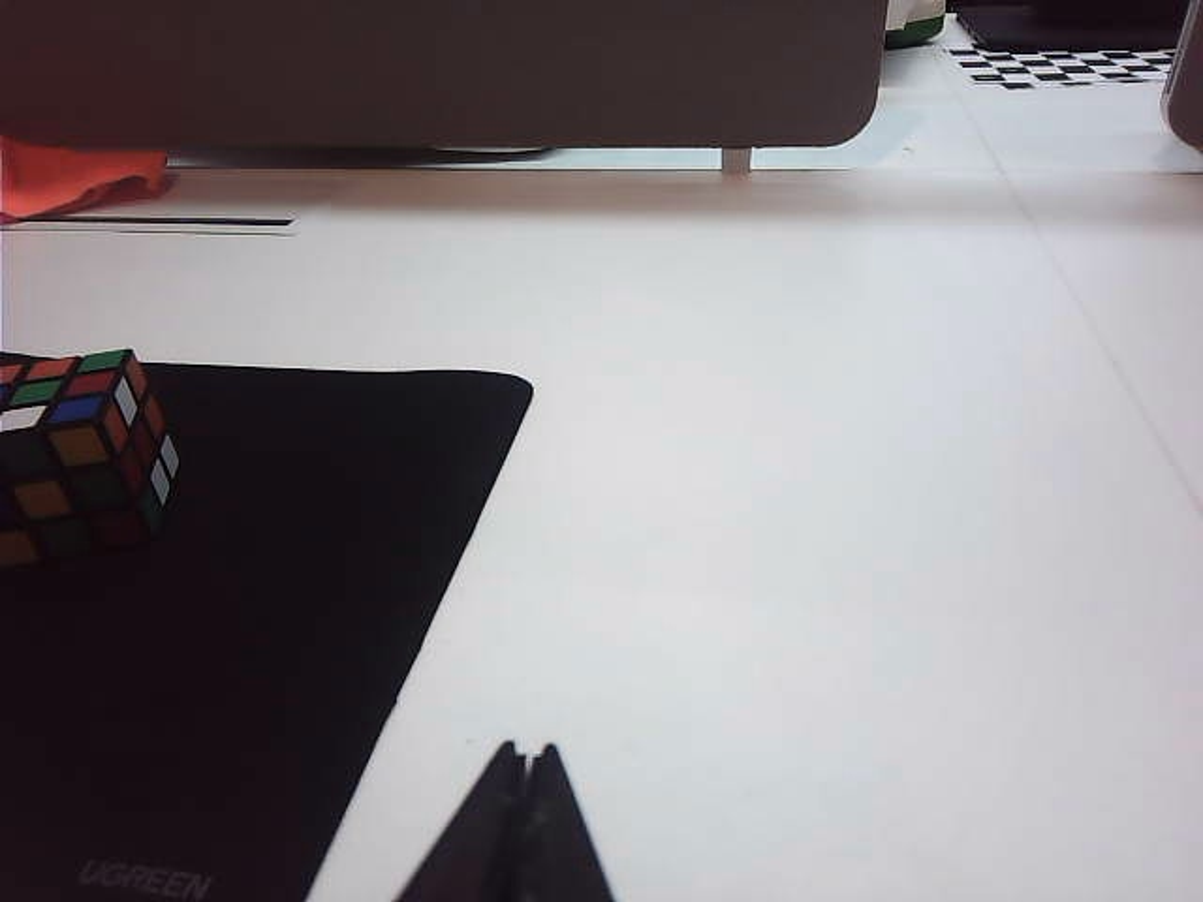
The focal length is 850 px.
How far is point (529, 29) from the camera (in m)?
0.636
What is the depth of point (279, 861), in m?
0.223
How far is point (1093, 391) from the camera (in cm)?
39.5
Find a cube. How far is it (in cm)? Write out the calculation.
Pixel: (89, 461)
Edges: (68, 358), (94, 550)
Apparent size = √((94 − 68)² + (550 − 358)²) = 194 px
Real size ≈ 7.5 cm
Depth = focal length × real size ÷ apparent size = 850 × 7.5 ÷ 194 = 32.9 cm
